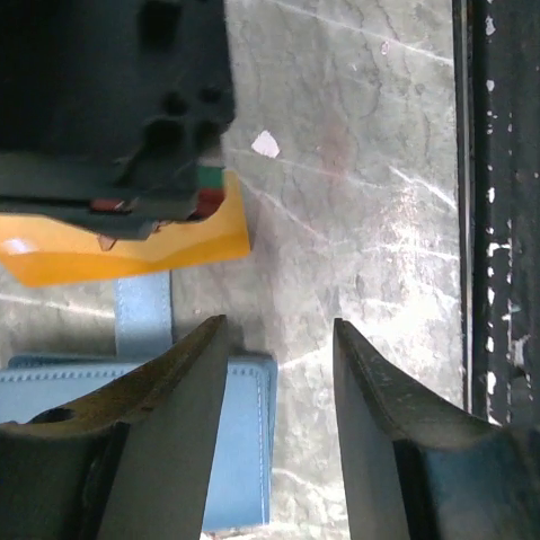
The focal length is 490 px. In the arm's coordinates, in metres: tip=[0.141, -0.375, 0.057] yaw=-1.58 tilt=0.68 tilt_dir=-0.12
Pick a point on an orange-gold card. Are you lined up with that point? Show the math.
Orange-gold card: at (50, 253)
Spot straight below the gripper: (274, 292)
Offset right in the image ≈ -0.078 m
Offset up in the image ≈ 0.019 m
Image right, in the arm's axes = (cos(yaw), sin(yaw)) = (cos(-1.58), sin(-1.58)) = (-0.009, -1.000)
Image up, in the arm's axes = (-sin(yaw), cos(yaw)) = (1.000, -0.009)
Move = offset right * image right + offset up * image up = -0.078 * (-0.009, -1.000) + 0.019 * (1.000, -0.009) = (0.020, 0.078) m
Target = tip + move = (0.141, -0.375) + (0.020, 0.078) = (0.161, -0.297) m
Length of the move = sqrt(0.020^2 + 0.078^2) = 0.081 m
Lined up (within 0.02 m)? 0.081 >= 0.02, so no
